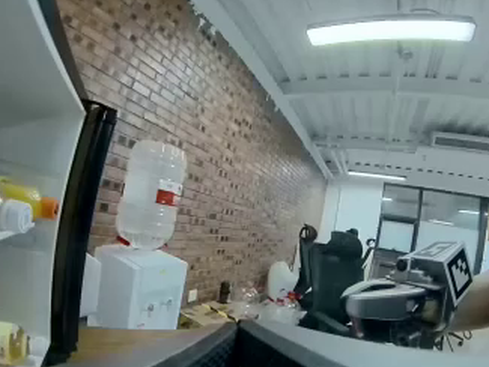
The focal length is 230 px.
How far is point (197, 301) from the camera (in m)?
1.876
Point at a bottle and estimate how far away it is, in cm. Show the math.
Location: (157, 164)
Opposite edges: (140, 246), (162, 143)
Span in the image = sqrt((162 - 140)**2 + (246 - 143)**2) = 105 px
Real span ~ 44.2 cm
Distance from the camera = focal length * real span / span in the image = 230 * 44.2 / 105 = 96.8 cm
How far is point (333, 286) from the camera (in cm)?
154.8
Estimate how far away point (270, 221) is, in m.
2.886
